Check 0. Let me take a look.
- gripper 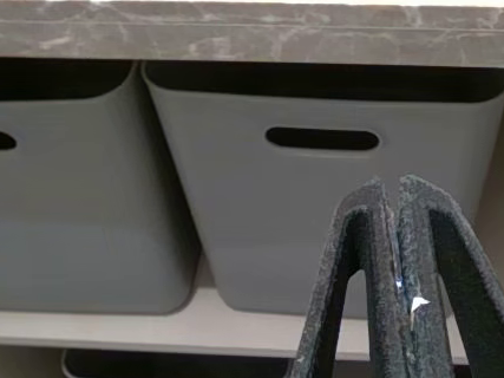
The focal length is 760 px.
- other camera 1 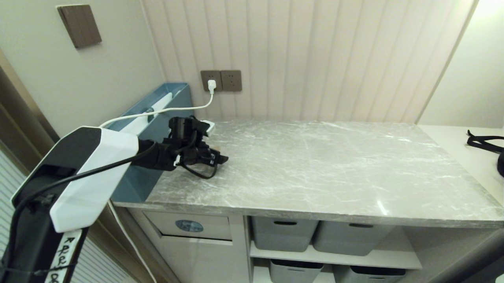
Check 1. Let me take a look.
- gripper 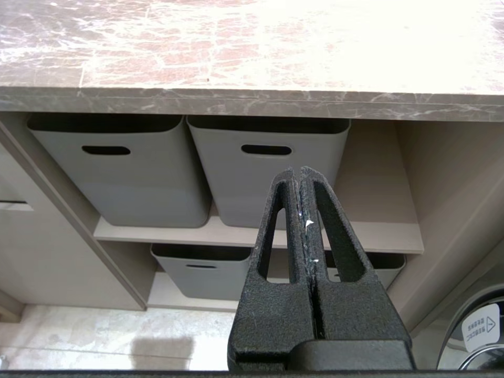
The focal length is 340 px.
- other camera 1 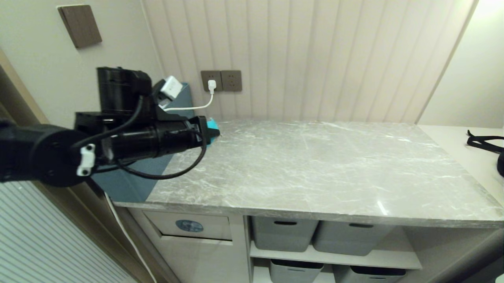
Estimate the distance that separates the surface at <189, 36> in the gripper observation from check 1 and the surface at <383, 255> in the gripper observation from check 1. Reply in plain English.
Roughly 70.5 centimetres.

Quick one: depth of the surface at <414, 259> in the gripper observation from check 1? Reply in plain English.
I'd estimate 76.8 centimetres.

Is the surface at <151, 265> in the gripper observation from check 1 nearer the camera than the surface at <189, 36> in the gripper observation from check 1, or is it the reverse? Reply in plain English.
The surface at <189, 36> in the gripper observation from check 1 is nearer.

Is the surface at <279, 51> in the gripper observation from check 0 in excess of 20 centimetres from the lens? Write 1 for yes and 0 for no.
1

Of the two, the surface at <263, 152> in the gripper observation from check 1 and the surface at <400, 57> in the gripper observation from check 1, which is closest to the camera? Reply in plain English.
Should be the surface at <400, 57> in the gripper observation from check 1.

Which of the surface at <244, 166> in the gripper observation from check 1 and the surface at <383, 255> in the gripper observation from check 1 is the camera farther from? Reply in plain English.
The surface at <383, 255> in the gripper observation from check 1 is the more distant one.

